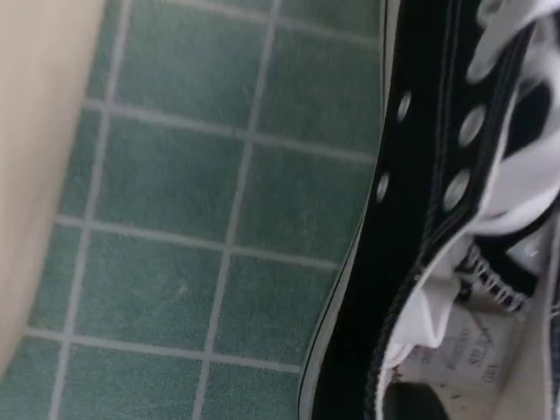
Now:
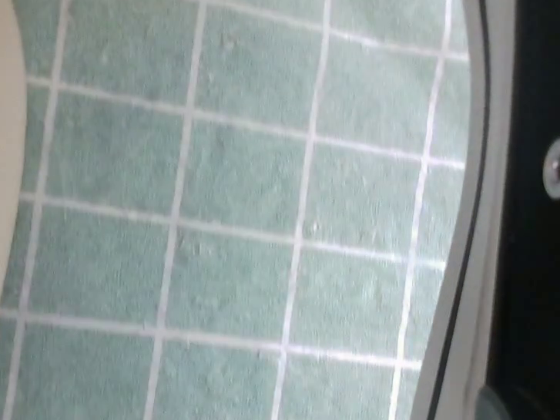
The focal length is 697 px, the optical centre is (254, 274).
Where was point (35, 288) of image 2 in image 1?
[120, 66]
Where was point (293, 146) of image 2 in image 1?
out of view
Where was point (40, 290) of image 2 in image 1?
[126, 68]
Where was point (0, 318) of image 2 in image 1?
[84, 97]
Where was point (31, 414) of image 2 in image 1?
[115, 203]
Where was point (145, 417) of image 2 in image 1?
[231, 217]
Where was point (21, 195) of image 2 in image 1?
out of view
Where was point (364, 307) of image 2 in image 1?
hidden
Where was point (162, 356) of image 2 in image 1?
[253, 153]
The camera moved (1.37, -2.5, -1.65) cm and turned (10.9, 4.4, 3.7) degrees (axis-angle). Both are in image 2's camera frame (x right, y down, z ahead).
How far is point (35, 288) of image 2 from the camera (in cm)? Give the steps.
In image 1: (120, 66)
Lens distortion: small
With the camera's turn undone = (120, 66) rotated by (-10.9, -4.4, -3.7) degrees = (61, 212)
Disparity in y = 212 - 288 = -76 px
Pixels from centre = 212 - 274 = -62 px
Depth = (focal length * move down - pixels from centre * move ahead) / disparity = (697 * (-2.5) - (-62) * (-1.65)) / (-76) = (-1742.5 - 102.3) / (-76) = -1844.8 / (-76) = 24.3 cm
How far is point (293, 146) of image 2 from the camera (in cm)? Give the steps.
In image 1: out of view, so can't triangulate
Depth by eye: about 26.7 cm
